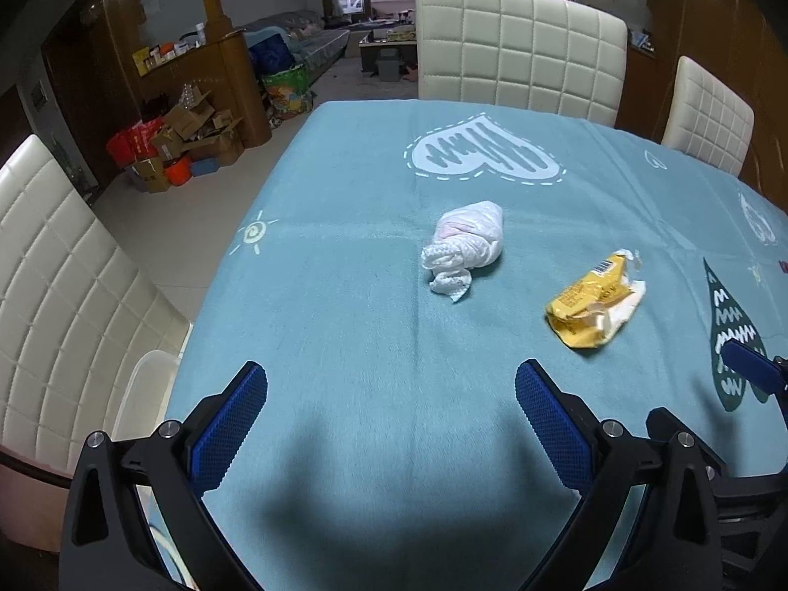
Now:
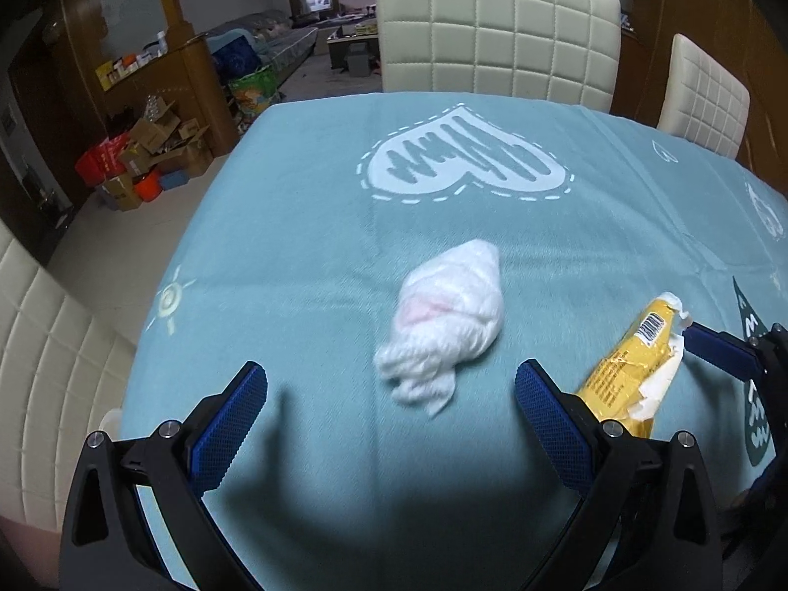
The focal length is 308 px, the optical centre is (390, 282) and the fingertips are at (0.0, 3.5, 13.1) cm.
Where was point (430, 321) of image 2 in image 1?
[456, 236]
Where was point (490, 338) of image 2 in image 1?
[493, 254]
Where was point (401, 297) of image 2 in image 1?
[438, 226]
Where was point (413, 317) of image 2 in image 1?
[445, 235]
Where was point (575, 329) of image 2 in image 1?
[555, 265]
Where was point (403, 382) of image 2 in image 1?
[438, 274]
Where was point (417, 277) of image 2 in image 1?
[448, 215]
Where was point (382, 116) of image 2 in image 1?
[421, 118]
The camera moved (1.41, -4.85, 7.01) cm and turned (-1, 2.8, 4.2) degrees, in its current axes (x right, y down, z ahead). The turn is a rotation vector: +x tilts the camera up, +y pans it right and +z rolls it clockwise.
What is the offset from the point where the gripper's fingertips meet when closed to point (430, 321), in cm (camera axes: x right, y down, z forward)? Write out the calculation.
Match in image 1: (456, 236)
Lens distortion: small
With the camera's turn undone = (456, 236) rotated by (1, -2.8, -4.2) degrees = (437, 227)
Disparity in y = 227 - 321 = -94 px
Pixels from centre = 227 - 282 = -55 px
Depth = (focal length * move down - pixels from centre * move ahead) / disparity = (308 * (-4.85) - (-55) * 7.01) / (-94) = (-1493.8 - (-385.55)) / (-94) = -1108.25 / (-94) = 11.8 cm
Right of the camera = (x - centre x) * depth / focal length = (430 - 390) * 11.8 / 308 = 1.5 cm
Down from the camera = (y - centre y) * depth / focal length = (321 - 282) * 11.8 / 308 = 1.5 cm
Offset = (right, down, depth) - fingertips = (1.5, 1.5, 11.8) - (0.0, 3.5, 13.1) = (1.5, -2.0, -1.3) cm
Is that point where the fingertips would close? no
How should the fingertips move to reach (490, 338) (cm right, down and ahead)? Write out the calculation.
Match in image 1: (493, 254)
Lens distortion: small
With the camera's turn undone = (493, 254) rotated by (1, -2.8, -4.2) degrees = (474, 242)
Disparity in y = 242 - 338 = -96 px
Pixels from centre = 242 - 282 = -40 px
Depth = (focal length * move down - pixels from centre * move ahead) / disparity = (308 * (-4.85) - (-40) * 7.01) / (-96) = (-1493.8 - (-280.4)) / (-96) = -1213.4 / (-96) = 12.6 cm
Right of the camera ≈ 4.3 cm
Down from the camera ≈ 2.4 cm
Offset = (right, down, depth) - fingertips = (4.3, 2.4, 12.6) - (0.0, 3.5, 13.1) = (4.3, -1.1, -0.5) cm
Is that point where the fingertips would close? maybe
